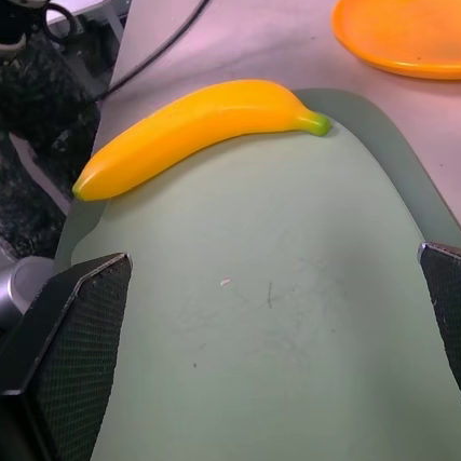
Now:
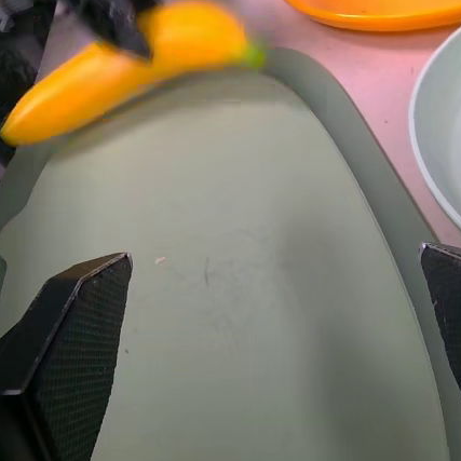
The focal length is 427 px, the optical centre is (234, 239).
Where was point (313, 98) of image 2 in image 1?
[371, 139]
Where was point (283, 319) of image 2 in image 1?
[342, 346]
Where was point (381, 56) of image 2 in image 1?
[437, 102]
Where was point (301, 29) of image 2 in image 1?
[359, 73]
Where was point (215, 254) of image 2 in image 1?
[276, 280]
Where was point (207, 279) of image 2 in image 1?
[268, 303]
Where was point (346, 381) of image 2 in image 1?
[403, 409]
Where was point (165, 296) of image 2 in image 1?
[228, 317]
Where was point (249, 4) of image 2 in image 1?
[308, 47]
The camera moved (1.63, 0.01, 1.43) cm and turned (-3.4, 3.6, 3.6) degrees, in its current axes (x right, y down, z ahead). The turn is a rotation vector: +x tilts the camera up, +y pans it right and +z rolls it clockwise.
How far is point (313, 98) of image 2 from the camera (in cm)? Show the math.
Match in image 1: (371, 139)
Lens distortion: small
Without the rotation = (371, 139) rotated by (3.4, -3.6, -3.6) degrees = (337, 106)
Disparity in x = 337 - 313 = 24 px
Pixels from centre = 337 - 234 = 103 px
Depth = (focal length * move right - pixels from centre * move ahead) / disparity = (427 * 1.63 - 103 * 1.43) / 24 = (696.01 - 147.29) / 24 = 548.72 / 24 = 22.9 cm
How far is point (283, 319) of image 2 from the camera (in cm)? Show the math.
Match in image 1: (342, 346)
Lens distortion: small
Without the rotation = (342, 346) rotated by (3.4, -3.6, -3.6) degrees = (318, 312)
Disparity in x = 318 - 283 = 35 px
Pixels from centre = 318 - 234 = 84 px
Depth = (focal length * move right - pixels from centre * move ahead) / disparity = (427 * 1.63 - 84 * 1.43) / 35 = (696.01 - 120.12) / 35 = 575.89 / 35 = 16.5 cm
